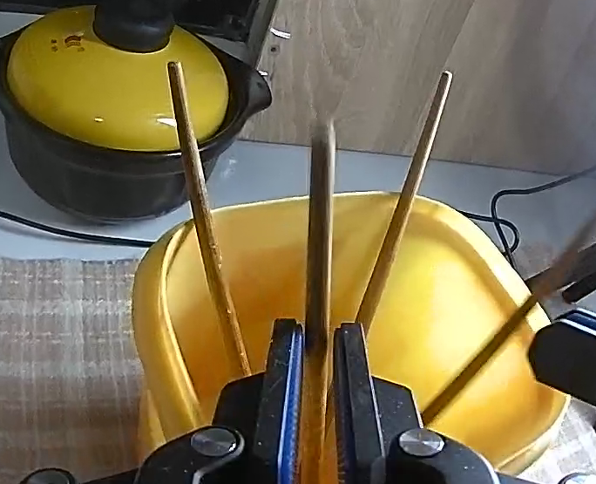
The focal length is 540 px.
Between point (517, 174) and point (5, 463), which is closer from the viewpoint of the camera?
point (5, 463)

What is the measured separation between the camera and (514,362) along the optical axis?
0.642ft

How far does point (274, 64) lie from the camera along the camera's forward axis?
407 millimetres

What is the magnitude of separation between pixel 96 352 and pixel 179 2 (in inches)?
13.33

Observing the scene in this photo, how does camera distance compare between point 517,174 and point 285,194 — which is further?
point 517,174

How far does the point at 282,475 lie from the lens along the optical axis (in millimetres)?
76

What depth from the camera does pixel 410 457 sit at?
0.077 meters

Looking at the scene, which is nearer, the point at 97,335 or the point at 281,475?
the point at 281,475

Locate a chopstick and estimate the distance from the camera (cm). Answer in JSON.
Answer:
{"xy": [320, 218], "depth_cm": 11.8}

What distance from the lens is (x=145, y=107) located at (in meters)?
0.281

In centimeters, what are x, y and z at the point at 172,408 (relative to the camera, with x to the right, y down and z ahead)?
(-3.1, 4.1, 12.7)

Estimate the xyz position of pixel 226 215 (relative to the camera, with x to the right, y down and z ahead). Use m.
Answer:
(-0.023, -0.008, 0.171)

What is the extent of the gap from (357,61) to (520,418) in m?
0.331

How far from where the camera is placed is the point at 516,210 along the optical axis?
54.0 cm

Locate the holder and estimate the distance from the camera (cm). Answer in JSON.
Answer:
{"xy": [157, 296], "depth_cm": 14.3}

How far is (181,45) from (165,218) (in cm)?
11.4

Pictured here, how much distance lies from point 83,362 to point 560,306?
0.400m

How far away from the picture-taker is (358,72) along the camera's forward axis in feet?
1.434

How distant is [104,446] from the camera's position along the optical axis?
0.240 meters
